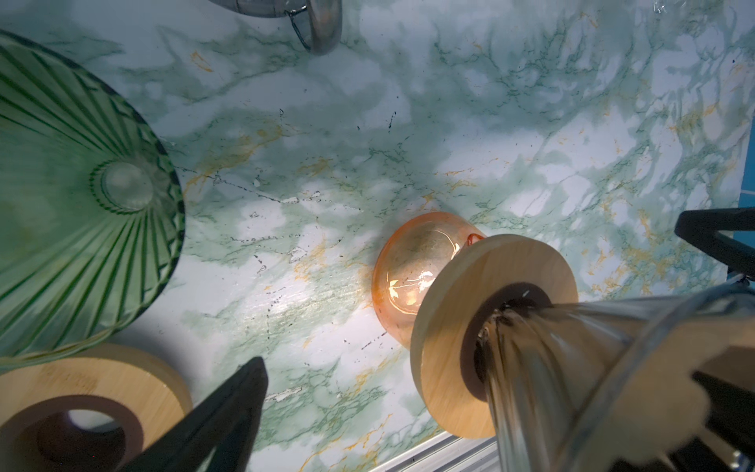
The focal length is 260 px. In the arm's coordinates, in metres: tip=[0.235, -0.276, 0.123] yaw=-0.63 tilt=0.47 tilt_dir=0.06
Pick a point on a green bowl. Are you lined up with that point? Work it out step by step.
Green bowl: at (92, 202)
Spot straight below the gripper: (335, 266)
Error right in the picture ≈ -0.125 m
Error up in the picture ≈ 0.051 m
Picture right, in the arm's axes = (cos(yaw), sin(yaw)) = (cos(-0.63), sin(-0.63)) = (0.808, -0.589)
Picture up, in the arm's axes = (-sin(yaw), cos(yaw)) = (0.589, 0.808)
Move = error right × picture right + error up × picture up = -0.125 × (0.808, -0.589) + 0.051 × (0.589, 0.808) = (-0.071, 0.115) m
Goal = tip + move = (0.235, -0.276) + (-0.071, 0.115) = (0.164, -0.161) m
Distance to move = √((-0.071)² + 0.115²) = 0.135 m
Lined up (within 0.02 m)? 0.135 ≥ 0.02, so no
